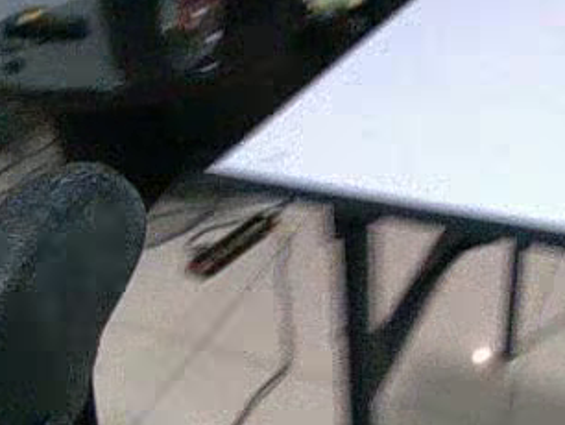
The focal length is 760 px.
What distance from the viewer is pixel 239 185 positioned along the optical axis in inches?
18.63

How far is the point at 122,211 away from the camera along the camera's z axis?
0.10 meters

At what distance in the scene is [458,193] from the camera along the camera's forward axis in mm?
413

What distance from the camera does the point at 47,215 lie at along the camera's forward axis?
81 millimetres

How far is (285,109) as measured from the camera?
517 millimetres

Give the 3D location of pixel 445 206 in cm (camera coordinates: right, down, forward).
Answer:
(8.9, -0.4, 40.6)

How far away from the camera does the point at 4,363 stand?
68mm

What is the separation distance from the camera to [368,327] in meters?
0.55

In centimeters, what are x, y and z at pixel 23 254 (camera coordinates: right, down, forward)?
(-2.5, 0.4, 7.4)

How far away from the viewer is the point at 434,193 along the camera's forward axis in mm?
416

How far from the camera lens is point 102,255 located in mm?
90
